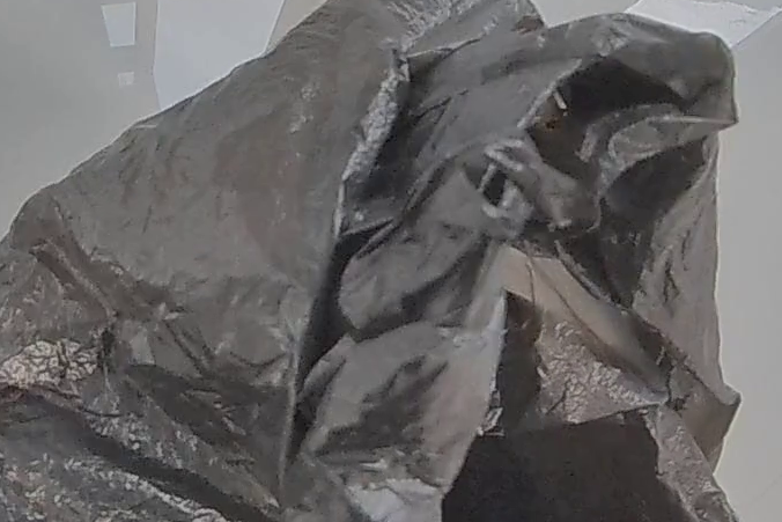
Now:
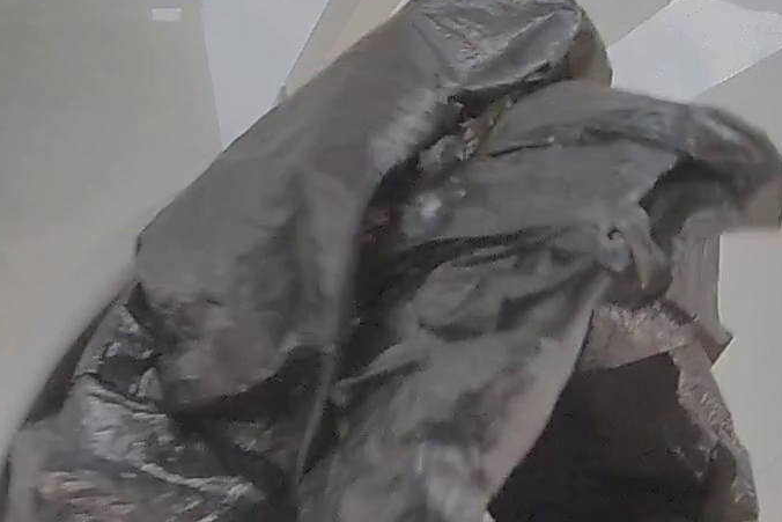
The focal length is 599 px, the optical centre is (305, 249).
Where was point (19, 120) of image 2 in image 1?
out of view
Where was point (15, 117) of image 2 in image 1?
out of view
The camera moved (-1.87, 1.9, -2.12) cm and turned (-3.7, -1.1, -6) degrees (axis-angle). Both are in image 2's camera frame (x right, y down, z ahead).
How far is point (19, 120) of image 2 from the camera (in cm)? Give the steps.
Same point in image 1: out of view, so can't triangulate
Estimated depth ≈ 36.3 cm
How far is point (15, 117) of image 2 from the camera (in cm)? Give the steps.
Same point in image 1: out of view, so can't triangulate
Estimated depth ≈ 36.3 cm
